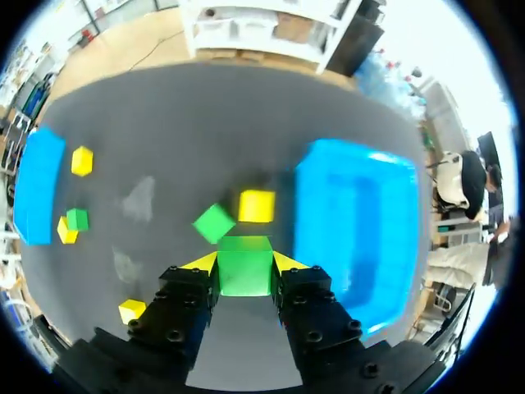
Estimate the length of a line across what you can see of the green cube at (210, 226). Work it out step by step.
Real span ≈ 3.4 cm
Opposite edges: (202, 235), (226, 212)
Apparent span = √((226 - 202)² + (235 - 212)²) = 33 px
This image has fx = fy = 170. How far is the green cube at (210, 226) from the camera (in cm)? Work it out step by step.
Depth = focal length × real span / apparent span = 170 × 3.4 / 33 = 17.5 cm
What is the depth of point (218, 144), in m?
0.217
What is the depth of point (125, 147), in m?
0.207
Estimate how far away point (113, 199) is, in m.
0.193
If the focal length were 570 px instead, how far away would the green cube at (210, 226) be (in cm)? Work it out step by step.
Depth = focal length × real span / apparent span = 570 × 3.4 / 33 = 58.7 cm
